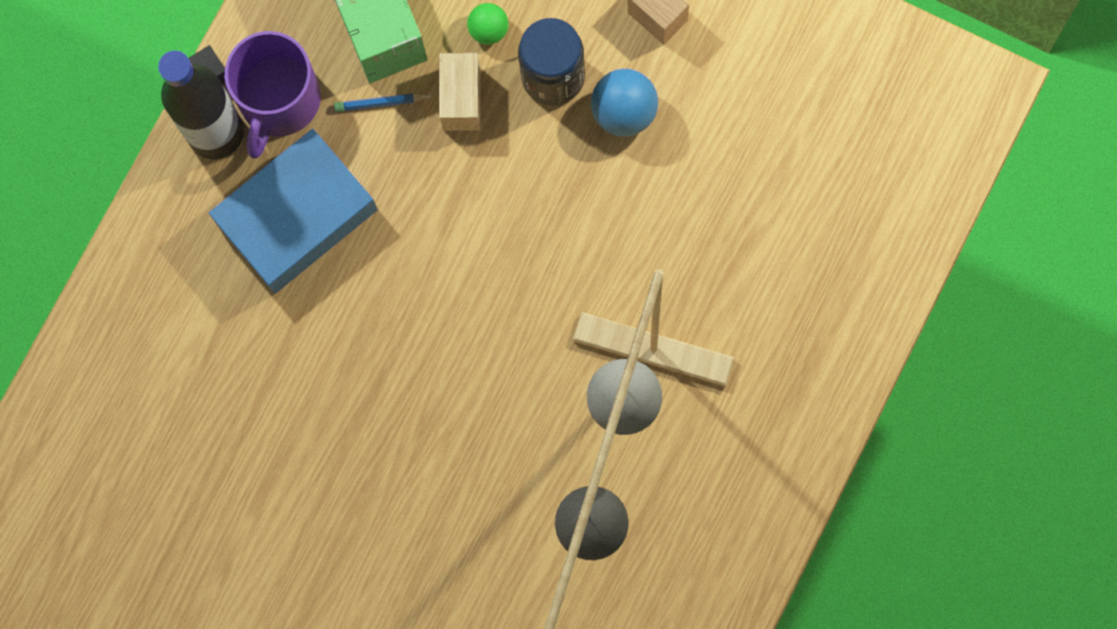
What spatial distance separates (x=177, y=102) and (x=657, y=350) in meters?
0.532

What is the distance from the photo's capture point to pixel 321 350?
2.438 meters

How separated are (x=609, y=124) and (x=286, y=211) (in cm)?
33.4

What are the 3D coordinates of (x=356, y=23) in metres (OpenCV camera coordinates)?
(-0.202, -0.291, 2.416)

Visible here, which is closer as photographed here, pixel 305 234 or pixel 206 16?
pixel 305 234

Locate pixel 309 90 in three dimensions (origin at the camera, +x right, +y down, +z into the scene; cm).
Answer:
(-24.9, -22.4, 241.6)

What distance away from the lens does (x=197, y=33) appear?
3.356 metres

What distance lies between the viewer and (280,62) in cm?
249.2

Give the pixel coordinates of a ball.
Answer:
(487, 23)

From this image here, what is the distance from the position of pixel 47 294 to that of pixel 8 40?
1.208ft

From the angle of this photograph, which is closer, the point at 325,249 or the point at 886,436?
the point at 325,249

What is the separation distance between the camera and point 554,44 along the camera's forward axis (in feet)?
7.830

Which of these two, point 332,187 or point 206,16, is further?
point 206,16

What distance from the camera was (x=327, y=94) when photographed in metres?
2.489

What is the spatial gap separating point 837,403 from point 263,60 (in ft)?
2.245

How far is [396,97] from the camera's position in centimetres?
247.6

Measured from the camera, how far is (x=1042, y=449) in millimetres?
3214

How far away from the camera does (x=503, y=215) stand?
2.459 meters
